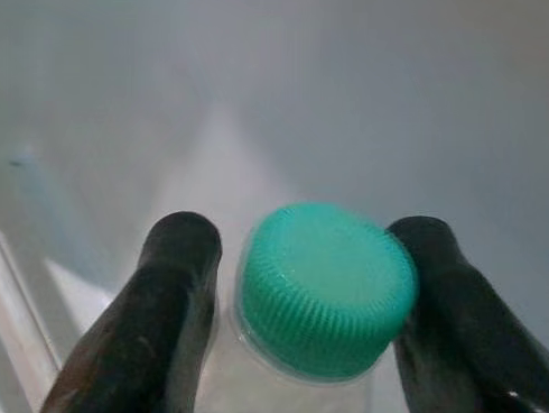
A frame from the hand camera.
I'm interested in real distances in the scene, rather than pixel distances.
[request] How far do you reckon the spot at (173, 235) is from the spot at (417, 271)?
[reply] Looks like 4.5 cm.
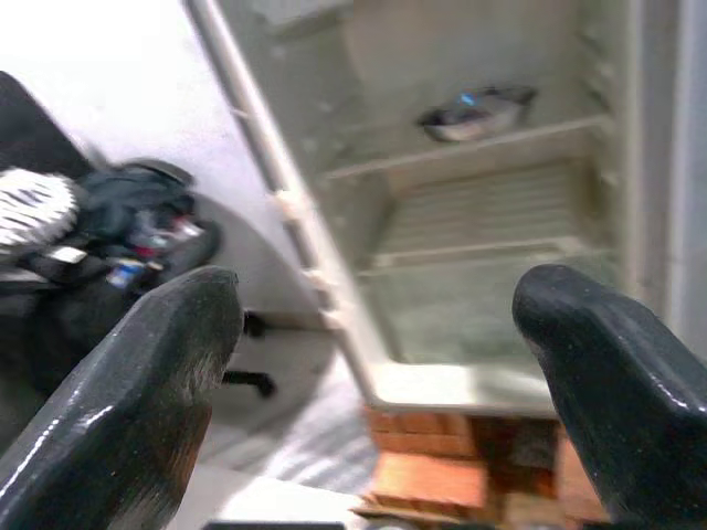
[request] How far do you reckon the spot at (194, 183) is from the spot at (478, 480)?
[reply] Looks like 101.1 cm.
